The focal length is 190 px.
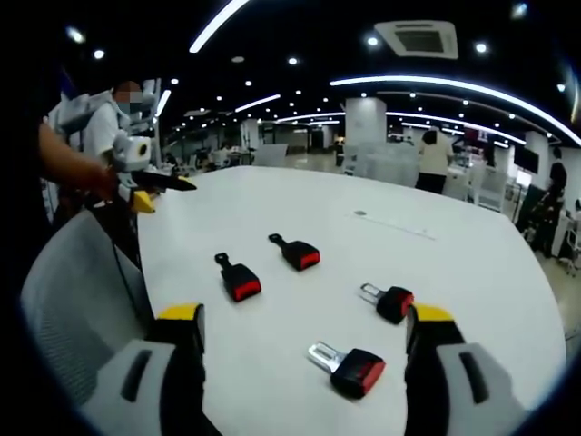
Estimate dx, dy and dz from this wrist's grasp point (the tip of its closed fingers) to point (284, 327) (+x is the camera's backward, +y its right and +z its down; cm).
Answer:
(-10.4, -2.1, 7.9)

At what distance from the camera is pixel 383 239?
440 mm

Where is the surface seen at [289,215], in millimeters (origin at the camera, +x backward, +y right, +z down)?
(-594, -26, -21)

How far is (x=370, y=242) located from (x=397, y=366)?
303 millimetres

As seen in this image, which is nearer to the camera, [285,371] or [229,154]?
[285,371]

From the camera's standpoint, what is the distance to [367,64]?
2808mm

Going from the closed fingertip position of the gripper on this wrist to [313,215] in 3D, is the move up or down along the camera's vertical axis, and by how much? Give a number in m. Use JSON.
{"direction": "up", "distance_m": 0.082}

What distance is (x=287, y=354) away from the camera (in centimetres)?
19.0

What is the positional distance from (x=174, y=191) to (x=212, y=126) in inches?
227.21

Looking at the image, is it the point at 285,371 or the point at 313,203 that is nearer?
the point at 285,371

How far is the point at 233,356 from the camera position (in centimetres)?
18.2

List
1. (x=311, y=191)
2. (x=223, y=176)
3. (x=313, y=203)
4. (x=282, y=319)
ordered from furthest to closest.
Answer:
(x=223, y=176) → (x=311, y=191) → (x=313, y=203) → (x=282, y=319)

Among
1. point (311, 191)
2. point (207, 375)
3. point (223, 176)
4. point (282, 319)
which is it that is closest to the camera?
point (207, 375)

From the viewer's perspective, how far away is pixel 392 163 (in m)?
1.221

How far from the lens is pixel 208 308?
9.93 inches

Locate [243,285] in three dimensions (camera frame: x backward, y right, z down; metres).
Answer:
(-0.270, -0.081, 0.095)

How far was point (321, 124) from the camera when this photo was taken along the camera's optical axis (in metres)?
5.570

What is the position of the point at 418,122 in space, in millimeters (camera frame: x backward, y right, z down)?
(-4810, 4069, -3358)

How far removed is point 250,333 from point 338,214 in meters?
0.454

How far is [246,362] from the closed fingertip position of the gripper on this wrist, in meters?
0.133

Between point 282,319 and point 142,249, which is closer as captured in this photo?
point 282,319

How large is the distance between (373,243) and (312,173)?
38.43 inches

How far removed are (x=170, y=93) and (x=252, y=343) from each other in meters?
4.846

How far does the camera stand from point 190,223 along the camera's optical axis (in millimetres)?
547

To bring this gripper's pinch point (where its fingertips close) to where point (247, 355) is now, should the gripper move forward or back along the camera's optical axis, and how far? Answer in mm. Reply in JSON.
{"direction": "forward", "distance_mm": 61}

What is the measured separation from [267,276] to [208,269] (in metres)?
0.124

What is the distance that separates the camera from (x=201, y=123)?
5225 mm
